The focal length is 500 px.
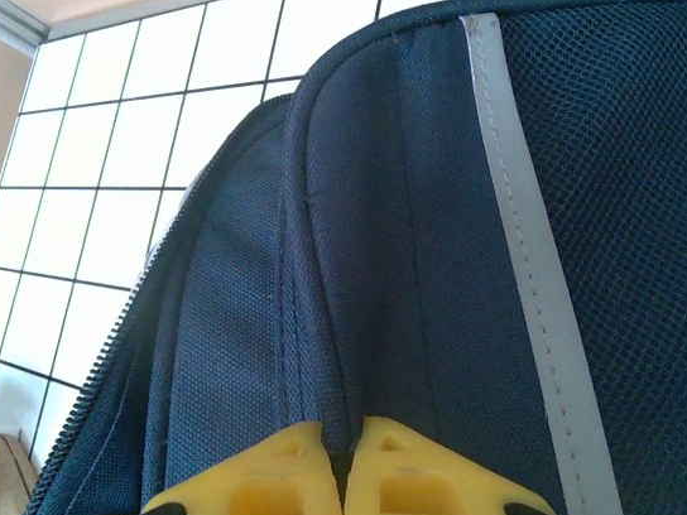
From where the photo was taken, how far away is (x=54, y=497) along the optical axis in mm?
103

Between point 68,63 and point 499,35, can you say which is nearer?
point 499,35

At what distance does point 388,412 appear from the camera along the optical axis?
10.8 cm

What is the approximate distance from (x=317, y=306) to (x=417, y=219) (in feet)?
0.136

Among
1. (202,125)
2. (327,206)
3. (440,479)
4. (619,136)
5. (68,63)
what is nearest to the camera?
(440,479)

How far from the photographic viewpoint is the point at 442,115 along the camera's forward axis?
0.127m

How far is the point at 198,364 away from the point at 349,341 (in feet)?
0.133

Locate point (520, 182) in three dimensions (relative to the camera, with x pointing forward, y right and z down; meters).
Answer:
(0.124, 0.044, -0.018)

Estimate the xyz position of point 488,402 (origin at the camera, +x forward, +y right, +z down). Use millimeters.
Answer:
(114, 33, 33)

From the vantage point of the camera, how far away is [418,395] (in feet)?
0.371

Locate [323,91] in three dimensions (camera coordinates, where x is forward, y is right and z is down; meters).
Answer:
(0.112, -0.004, -0.037)

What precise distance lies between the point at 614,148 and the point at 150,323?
4.79 inches

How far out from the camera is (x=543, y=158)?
4.91 inches

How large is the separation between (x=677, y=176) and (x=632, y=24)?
4.2 cm

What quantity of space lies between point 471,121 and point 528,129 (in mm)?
14

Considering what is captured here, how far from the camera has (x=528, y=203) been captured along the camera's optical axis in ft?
0.405

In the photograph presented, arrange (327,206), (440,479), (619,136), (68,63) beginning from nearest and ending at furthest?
(440,479), (327,206), (619,136), (68,63)

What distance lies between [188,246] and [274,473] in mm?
70

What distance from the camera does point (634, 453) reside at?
0.111 m

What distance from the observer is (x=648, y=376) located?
11.4cm

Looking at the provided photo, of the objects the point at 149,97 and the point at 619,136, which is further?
the point at 149,97

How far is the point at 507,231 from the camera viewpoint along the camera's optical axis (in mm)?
123
